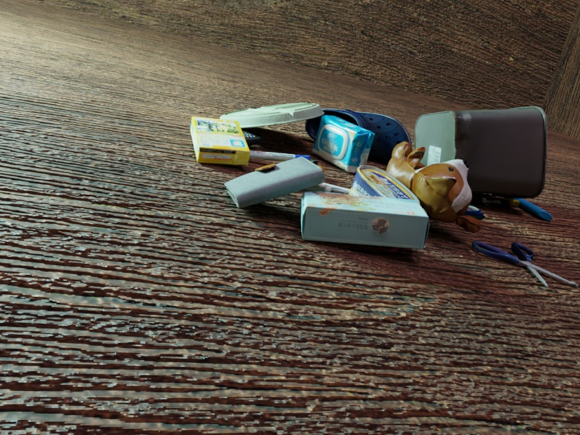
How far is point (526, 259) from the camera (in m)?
0.995
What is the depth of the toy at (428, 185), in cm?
106.8
